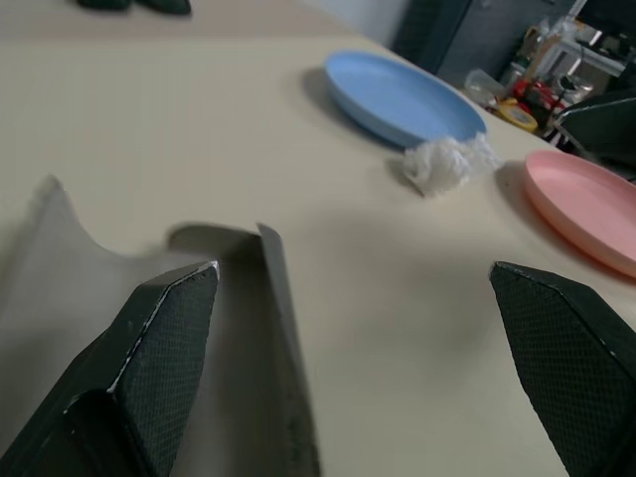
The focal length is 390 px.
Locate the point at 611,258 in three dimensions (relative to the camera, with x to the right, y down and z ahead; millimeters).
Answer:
(247, 16, 326)

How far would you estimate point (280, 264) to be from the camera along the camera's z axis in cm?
20.9

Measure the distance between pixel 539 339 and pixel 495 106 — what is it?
1.250 m

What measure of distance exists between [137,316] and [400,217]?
0.252m

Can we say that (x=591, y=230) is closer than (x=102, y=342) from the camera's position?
No

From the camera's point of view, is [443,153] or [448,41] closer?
[443,153]

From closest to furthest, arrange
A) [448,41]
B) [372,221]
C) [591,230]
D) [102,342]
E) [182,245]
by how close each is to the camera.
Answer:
[102,342] → [182,245] → [372,221] → [591,230] → [448,41]

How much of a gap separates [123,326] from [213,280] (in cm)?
3.7

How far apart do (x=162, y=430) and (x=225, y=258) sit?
0.453 feet

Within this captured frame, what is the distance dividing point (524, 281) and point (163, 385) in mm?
78

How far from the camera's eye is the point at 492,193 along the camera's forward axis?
37.9 centimetres

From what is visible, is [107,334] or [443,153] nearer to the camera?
[107,334]

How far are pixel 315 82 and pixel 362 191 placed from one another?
18.6 centimetres

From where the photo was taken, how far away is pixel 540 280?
0.082 m

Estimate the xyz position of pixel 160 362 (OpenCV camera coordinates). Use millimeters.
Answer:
(-28, 21, 68)

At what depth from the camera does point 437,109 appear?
475mm

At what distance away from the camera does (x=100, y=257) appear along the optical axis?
0.603 ft

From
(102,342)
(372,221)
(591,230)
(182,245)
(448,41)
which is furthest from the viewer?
(448,41)

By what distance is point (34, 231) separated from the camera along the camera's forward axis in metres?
0.181

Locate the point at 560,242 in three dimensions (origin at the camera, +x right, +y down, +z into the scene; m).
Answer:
(0.219, 0.003, 0.351)

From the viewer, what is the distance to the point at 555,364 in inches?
2.95

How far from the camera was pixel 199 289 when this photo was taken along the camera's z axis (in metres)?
0.091

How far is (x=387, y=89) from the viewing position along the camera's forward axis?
46.6 centimetres
